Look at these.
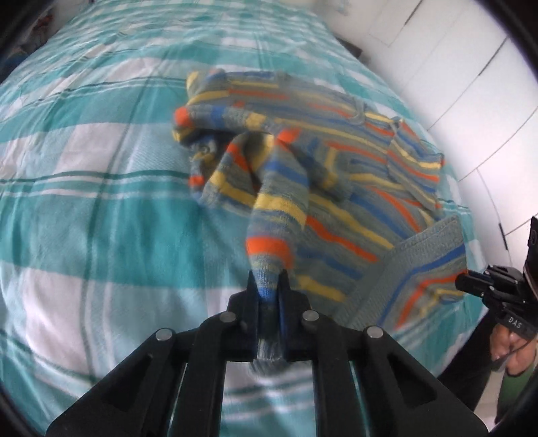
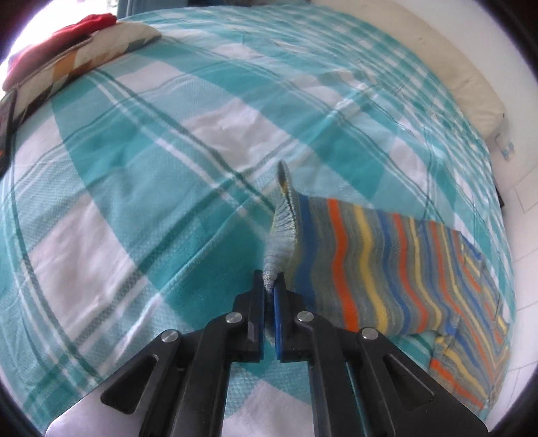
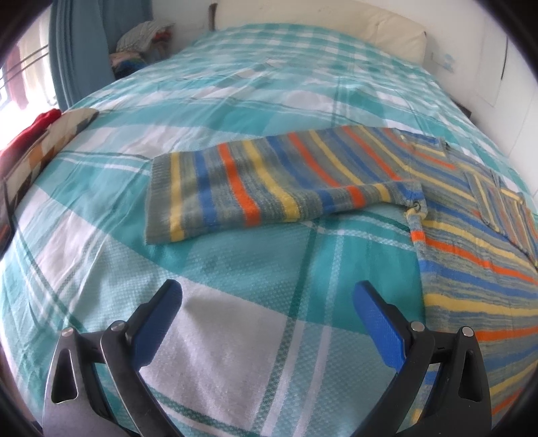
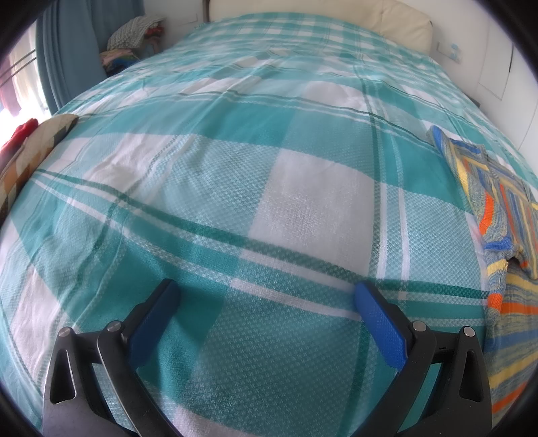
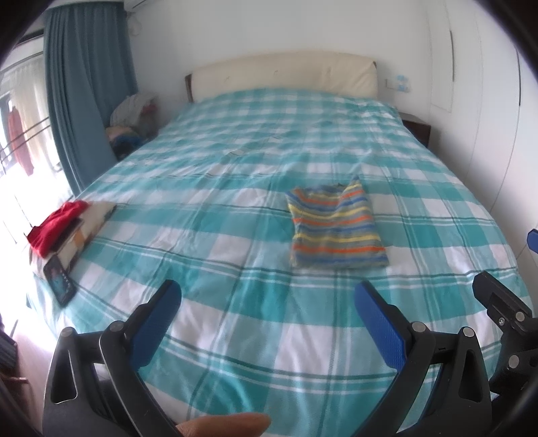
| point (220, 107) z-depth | 141.4 centimeters |
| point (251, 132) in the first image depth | 14.7 centimeters |
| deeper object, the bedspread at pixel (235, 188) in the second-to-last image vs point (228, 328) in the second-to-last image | the bedspread at pixel (235, 188) in the second-to-last image |
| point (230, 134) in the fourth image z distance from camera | 15.7 centimeters |
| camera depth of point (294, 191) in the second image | 15.5 centimeters |
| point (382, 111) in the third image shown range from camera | 29.6 centimeters |
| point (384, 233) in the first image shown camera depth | 17.0 centimeters |
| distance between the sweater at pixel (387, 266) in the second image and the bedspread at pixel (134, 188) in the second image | 20.7 centimeters |
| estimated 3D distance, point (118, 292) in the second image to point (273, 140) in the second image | 16.7 centimeters |
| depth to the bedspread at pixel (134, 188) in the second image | 12.3 centimeters |
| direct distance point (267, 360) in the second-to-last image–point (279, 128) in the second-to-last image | 16.2 centimeters |
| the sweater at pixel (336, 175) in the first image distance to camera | 16.0 centimeters |
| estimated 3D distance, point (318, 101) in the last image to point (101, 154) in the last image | 187.1 centimeters |
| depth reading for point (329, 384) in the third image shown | 8.3 centimeters |
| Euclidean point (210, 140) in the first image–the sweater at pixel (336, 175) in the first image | 10.7 centimeters |
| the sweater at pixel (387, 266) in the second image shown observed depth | 15.3 centimeters |
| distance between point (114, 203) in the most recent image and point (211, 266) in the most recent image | 52.4 centimeters |
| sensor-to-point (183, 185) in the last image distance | 63.6 centimeters |
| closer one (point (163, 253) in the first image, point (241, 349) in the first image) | point (241, 349) in the first image |
